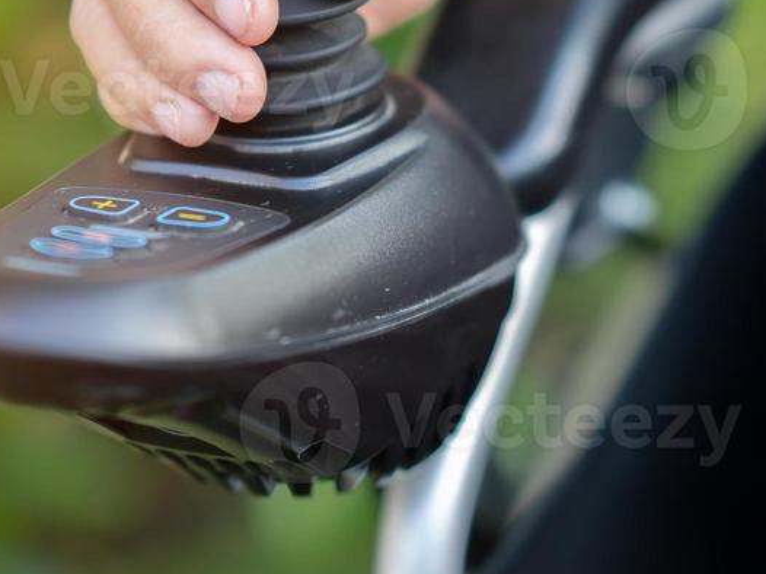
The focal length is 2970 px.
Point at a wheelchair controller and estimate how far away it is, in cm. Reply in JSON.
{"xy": [251, 255], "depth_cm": 55.0}
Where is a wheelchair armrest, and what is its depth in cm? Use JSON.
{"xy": [600, 19], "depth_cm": 68.7}
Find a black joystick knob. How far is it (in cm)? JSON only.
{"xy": [309, 10], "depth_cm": 58.5}
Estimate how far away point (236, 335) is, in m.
0.540
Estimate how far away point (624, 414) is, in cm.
72.1
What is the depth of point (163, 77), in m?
0.592
